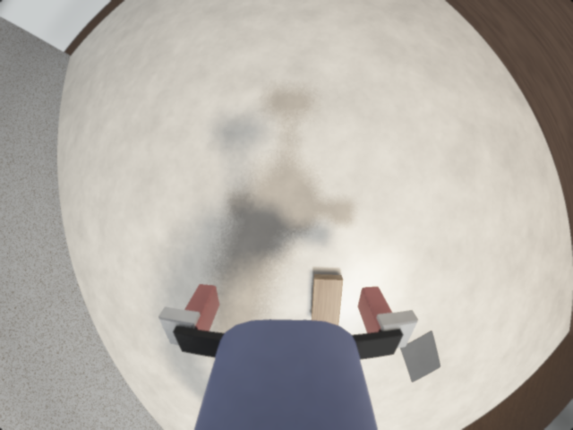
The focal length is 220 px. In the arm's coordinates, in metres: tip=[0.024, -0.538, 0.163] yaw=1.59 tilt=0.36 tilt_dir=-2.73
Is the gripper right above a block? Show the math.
Block: at (327, 297)
Spot straight below the gripper: (303, 262)
Error right in the image ≈ 0.030 m
Error up in the image ≈ -0.039 m
Image right, in the arm's axes = (cos(yaw), sin(yaw)) = (cos(1.59), sin(1.59)) = (-0.019, 1.000)
Image up, in the arm's axes = (-sin(yaw), cos(yaw)) = (-1.000, -0.019)
Move = error right × image right + error up × image up = 0.030 × (-0.019, 1.000) + (-0.039) × (-1.000, -0.019) = (0.038, 0.031) m
New position = tip + move = (0.024, -0.538) + (0.038, 0.031) = (0.062, -0.507) m
Distance to move = √(0.038² + 0.031²) = 0.049 m
Lined up (within 0.02 m)? 0.049 ≥ 0.02, so no
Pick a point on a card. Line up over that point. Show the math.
Card: at (421, 356)
Spot straight below the gripper: (303, 262)
Error right in the image ≈ 0.184 m
Error up in the image ≈ -0.151 m
Image right, in the arm's axes = (cos(yaw), sin(yaw)) = (cos(1.59), sin(1.59)) = (-0.019, 1.000)
Image up, in the arm's axes = (-sin(yaw), cos(yaw)) = (-1.000, -0.019)
Move = error right × image right + error up × image up = 0.184 × (-0.019, 1.000) + (-0.151) × (-1.000, -0.019) = (0.148, 0.187) m
New position = tip + move = (0.024, -0.538) + (0.148, 0.187) = (0.172, -0.351) m
Distance to move = √(0.148² + 0.187²) = 0.238 m
Lined up before moving (within 0.02 m)? 0.238 ≥ 0.02, so no
